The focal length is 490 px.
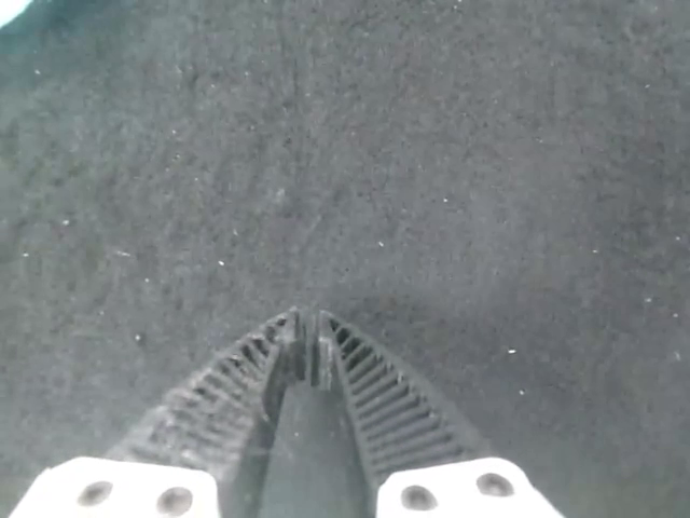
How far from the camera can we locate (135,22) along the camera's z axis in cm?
14.5

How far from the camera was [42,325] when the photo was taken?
0.445 feet

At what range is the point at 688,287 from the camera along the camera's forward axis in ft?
0.479

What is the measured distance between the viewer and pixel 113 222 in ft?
0.449

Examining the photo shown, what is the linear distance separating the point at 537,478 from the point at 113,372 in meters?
0.120

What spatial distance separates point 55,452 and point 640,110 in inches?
7.69

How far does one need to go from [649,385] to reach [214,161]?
0.137 m

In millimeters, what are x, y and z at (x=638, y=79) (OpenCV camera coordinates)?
(92, -53, 150)

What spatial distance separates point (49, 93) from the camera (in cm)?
14.0

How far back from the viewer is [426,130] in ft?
0.455

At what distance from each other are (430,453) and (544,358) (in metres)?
0.066

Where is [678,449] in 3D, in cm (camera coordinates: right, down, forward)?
(9.7, 5.6, 14.0)

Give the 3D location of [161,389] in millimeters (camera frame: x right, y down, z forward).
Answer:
(-48, 36, 133)

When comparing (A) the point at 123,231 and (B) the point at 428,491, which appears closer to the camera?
(B) the point at 428,491

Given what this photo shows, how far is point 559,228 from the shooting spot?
5.42 inches

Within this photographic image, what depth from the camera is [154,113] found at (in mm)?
140

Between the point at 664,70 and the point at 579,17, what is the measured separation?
0.031m

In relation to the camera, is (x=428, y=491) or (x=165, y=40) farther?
(x=165, y=40)

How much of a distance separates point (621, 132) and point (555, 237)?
0.133 ft

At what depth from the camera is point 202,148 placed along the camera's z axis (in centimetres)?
13.9

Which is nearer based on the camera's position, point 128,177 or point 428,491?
point 428,491
